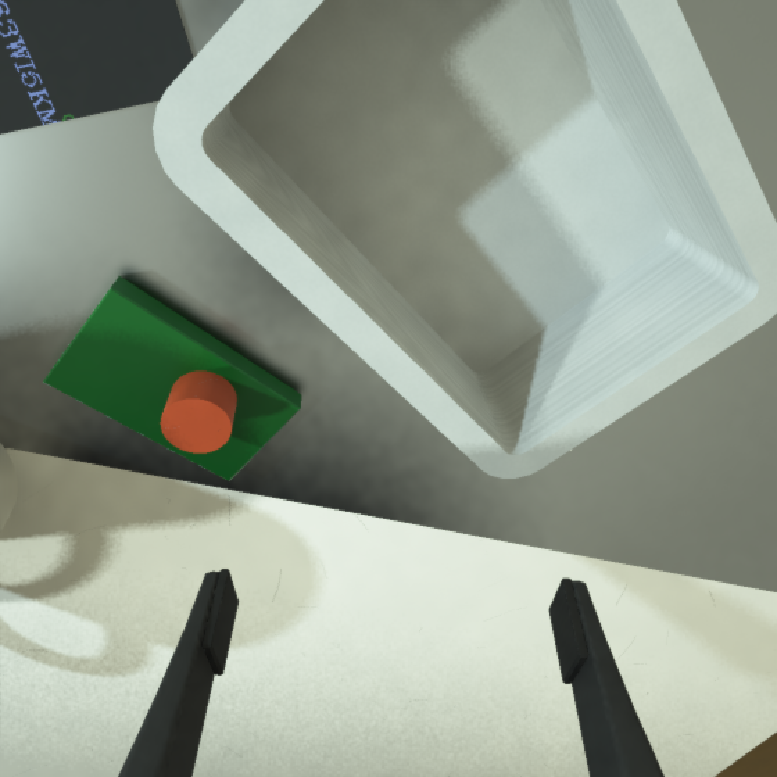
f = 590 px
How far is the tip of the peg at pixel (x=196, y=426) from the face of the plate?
0.014 m
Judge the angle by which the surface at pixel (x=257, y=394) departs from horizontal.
0 degrees
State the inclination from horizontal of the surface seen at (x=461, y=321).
0 degrees
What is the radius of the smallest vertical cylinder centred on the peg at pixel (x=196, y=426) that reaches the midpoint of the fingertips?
0.051 m
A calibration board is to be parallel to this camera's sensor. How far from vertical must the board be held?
56 degrees
